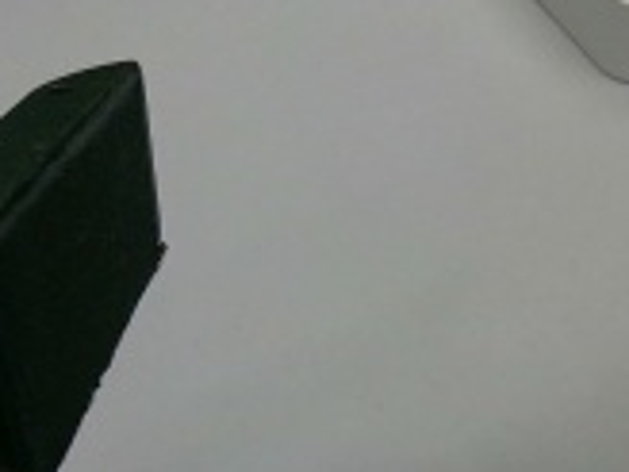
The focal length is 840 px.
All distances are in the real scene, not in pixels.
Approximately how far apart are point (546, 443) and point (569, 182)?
9.1cm

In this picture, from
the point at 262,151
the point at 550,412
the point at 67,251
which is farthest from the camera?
the point at 262,151

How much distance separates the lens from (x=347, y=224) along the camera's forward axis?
25.5cm

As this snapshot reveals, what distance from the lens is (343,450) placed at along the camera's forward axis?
0.205 m

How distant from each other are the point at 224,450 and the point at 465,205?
0.335ft

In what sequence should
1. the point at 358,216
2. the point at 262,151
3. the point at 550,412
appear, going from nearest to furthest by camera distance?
1. the point at 550,412
2. the point at 358,216
3. the point at 262,151

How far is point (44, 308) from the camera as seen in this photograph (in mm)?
84

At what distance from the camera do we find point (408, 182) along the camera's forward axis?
0.265m

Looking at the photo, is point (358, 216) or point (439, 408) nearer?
point (439, 408)

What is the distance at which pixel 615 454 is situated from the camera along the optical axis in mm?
195

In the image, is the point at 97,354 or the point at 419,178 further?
the point at 419,178

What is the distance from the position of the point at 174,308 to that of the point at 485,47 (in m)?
0.155

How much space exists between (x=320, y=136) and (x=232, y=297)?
0.233 feet

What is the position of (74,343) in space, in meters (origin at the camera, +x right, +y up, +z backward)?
(-0.024, -0.011, -0.091)

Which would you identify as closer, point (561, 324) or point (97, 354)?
point (97, 354)

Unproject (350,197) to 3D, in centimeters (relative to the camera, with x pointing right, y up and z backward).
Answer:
(1.2, 1.2, -26.3)

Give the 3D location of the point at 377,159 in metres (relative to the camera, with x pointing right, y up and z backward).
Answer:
(0.022, 0.026, -0.274)

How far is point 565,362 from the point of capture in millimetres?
214

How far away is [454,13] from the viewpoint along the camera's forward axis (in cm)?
32.6

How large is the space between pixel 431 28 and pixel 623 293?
143mm

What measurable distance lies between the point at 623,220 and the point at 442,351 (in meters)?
0.071

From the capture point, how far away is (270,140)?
28.6cm

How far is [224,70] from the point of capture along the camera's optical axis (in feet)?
1.039
